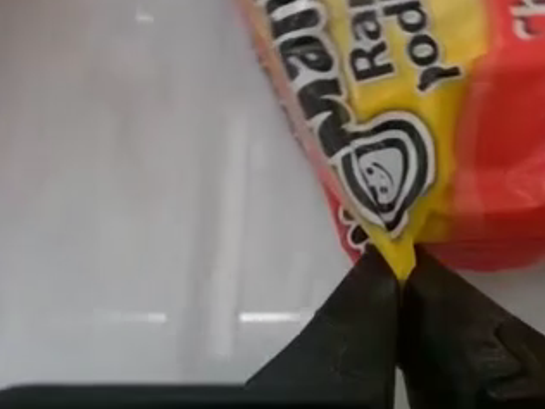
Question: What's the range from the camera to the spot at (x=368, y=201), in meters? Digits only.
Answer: 0.10

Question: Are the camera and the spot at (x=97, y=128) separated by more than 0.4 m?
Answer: No.

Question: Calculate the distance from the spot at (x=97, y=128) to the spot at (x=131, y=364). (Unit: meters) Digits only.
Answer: 0.06

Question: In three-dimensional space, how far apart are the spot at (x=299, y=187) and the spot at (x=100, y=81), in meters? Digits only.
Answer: 0.06

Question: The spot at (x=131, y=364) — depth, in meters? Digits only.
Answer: 0.14

